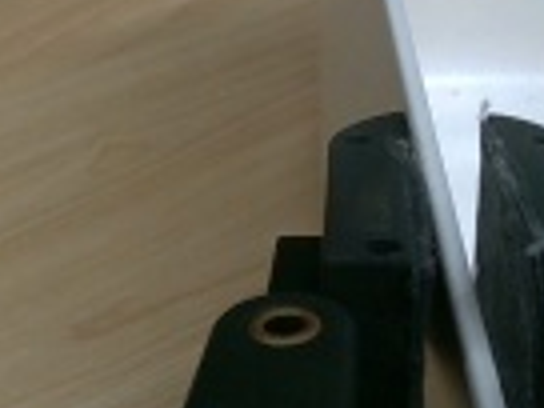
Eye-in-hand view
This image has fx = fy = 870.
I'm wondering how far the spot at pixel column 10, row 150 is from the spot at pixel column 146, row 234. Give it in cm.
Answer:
6.0 cm
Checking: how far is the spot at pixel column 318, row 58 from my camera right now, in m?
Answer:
0.328 m
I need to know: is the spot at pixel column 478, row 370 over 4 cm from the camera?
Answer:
yep
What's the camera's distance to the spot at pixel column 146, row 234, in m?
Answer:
0.272 m
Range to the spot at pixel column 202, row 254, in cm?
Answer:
26.6 cm
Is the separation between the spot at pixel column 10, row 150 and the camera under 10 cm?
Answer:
nope
